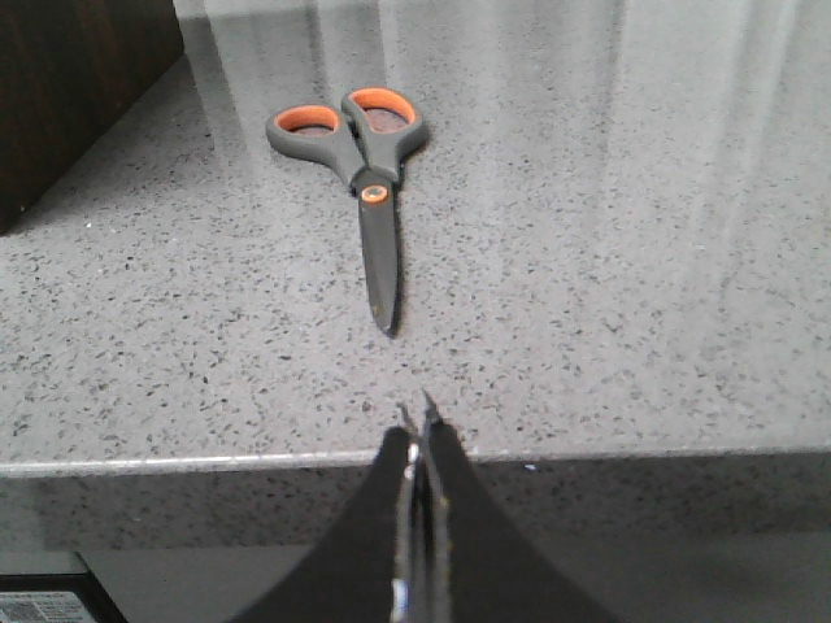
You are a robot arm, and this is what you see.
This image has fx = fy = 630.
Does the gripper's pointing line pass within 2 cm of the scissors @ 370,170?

no

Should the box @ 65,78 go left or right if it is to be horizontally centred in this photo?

right

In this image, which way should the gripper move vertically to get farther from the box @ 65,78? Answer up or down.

down

